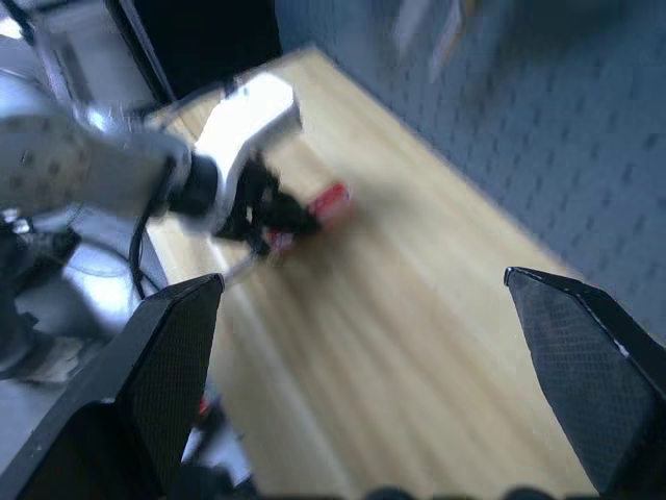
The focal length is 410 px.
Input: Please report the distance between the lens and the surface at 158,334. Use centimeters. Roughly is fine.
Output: roughly 7 centimeters
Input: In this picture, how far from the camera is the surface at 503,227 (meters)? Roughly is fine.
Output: roughly 0.37 meters
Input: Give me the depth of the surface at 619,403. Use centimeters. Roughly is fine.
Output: roughly 6 centimeters
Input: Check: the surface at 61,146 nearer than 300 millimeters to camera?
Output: yes
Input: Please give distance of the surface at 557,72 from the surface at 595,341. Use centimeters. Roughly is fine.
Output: roughly 25 centimeters
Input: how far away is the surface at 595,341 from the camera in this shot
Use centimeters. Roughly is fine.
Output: roughly 7 centimeters
